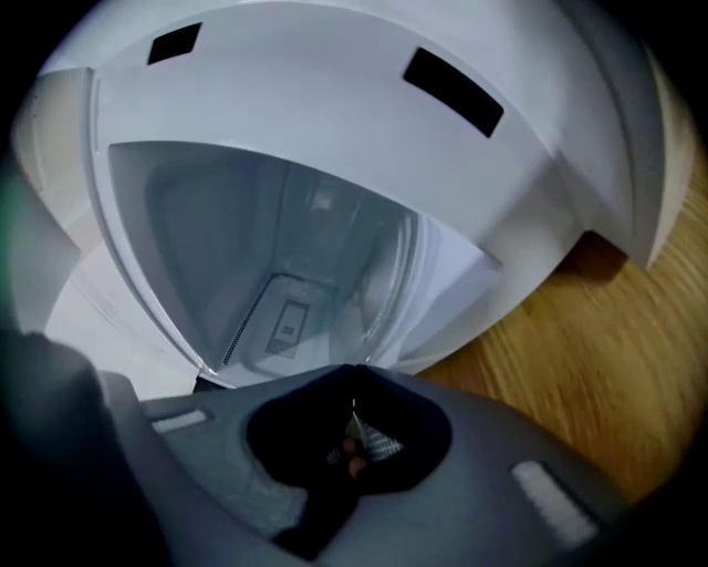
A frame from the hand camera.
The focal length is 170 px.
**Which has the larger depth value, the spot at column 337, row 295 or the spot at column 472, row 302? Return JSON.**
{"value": "spot at column 337, row 295"}

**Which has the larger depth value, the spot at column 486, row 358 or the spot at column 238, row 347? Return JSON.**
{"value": "spot at column 238, row 347"}

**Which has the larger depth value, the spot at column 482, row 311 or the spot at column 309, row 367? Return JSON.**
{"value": "spot at column 309, row 367"}

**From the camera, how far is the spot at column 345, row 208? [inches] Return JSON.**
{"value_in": 11.3}

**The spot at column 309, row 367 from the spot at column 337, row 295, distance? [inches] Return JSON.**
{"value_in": 7.0}

